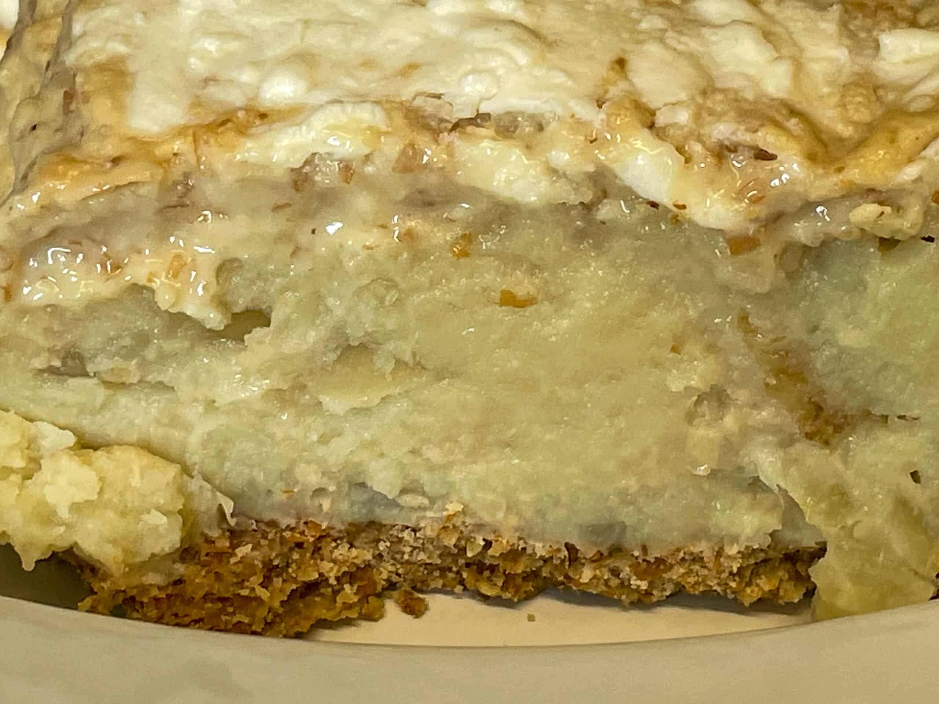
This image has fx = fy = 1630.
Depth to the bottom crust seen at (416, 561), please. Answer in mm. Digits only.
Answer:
169
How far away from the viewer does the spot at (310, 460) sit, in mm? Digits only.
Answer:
161
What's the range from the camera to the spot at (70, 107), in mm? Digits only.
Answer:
149
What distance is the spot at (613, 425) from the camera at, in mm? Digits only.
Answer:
159
